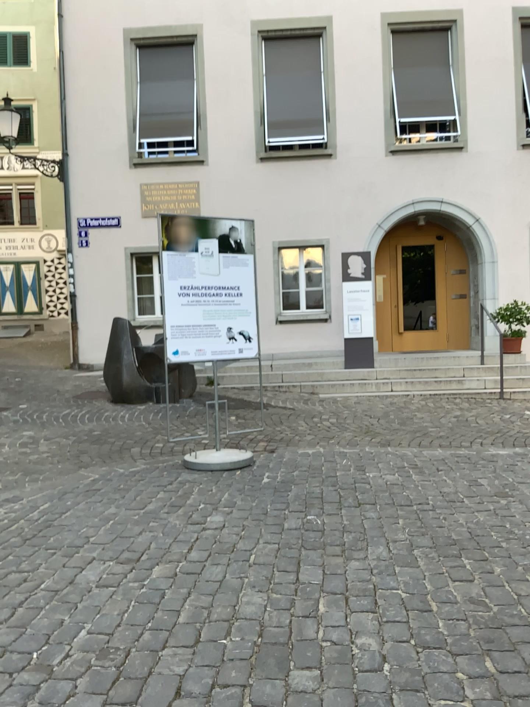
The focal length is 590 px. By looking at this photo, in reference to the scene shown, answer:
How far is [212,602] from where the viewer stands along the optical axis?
2.55 m

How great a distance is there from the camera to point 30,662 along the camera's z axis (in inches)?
84.4

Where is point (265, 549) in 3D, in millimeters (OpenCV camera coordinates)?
(6, 1065, 3096)

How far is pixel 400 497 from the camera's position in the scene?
12.9 ft

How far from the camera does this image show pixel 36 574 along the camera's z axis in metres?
2.84

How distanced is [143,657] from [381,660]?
2.82 ft

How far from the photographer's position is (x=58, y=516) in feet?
11.9

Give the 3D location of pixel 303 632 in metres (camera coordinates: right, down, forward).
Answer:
(0.15, 1.11, 2.30)

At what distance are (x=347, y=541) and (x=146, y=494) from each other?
155cm

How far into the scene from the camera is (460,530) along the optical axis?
10.9ft

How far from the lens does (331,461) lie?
4.87 metres

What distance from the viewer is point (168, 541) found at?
3.22 m

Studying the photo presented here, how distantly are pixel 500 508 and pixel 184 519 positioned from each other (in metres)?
1.93

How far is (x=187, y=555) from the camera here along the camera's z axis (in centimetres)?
304

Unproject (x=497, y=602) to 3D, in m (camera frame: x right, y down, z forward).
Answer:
(0.99, 1.09, 2.51)
